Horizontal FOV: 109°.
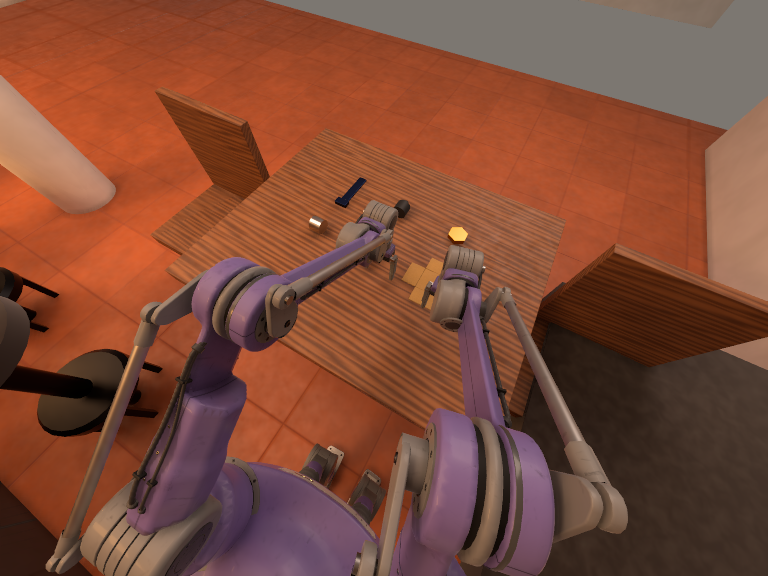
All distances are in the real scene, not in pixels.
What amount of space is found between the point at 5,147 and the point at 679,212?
450.4cm

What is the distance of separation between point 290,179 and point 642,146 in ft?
10.708

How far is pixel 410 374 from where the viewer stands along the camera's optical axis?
0.750 metres

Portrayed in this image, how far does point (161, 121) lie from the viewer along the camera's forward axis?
2.533m

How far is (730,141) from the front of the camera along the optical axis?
2.292 m

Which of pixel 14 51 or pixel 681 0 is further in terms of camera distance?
pixel 681 0

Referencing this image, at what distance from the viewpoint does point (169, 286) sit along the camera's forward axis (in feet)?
5.662

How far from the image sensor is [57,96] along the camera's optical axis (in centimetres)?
267.7

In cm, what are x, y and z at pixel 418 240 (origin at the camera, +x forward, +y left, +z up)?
(97.1, -12.2, 16.8)

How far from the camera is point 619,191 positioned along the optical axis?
2258mm

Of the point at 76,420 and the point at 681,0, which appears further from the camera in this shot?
the point at 681,0

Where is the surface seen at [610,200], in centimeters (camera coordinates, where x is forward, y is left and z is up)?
(220.4, -181.8, 70.2)

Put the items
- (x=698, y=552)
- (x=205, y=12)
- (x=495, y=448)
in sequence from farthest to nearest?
(x=205, y=12)
(x=698, y=552)
(x=495, y=448)

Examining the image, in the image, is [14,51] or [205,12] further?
[205,12]

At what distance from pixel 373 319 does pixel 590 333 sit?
0.861 metres

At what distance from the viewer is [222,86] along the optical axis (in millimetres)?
2846

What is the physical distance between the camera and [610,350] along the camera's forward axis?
1068mm

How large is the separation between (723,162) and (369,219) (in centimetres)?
336.5

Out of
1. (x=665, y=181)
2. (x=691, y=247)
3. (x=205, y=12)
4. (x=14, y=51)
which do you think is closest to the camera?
(x=691, y=247)

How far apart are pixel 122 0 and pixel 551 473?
6670 mm

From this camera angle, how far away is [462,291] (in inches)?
18.91

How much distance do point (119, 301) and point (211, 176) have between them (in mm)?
1008

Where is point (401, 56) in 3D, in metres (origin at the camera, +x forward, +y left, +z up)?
(3.270, -0.208, 2.757)
